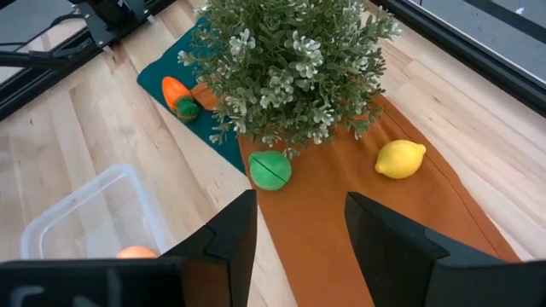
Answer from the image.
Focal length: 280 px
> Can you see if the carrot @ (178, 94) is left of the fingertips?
Yep
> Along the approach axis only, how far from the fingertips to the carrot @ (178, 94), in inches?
13.2
